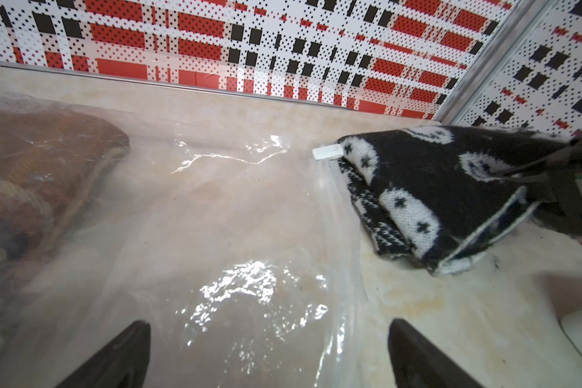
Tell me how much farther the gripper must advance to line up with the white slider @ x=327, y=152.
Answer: Approx. 0.232m
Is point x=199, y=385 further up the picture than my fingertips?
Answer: No
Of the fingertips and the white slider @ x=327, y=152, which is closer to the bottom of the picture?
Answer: The fingertips
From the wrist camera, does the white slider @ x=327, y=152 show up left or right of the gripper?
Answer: Right
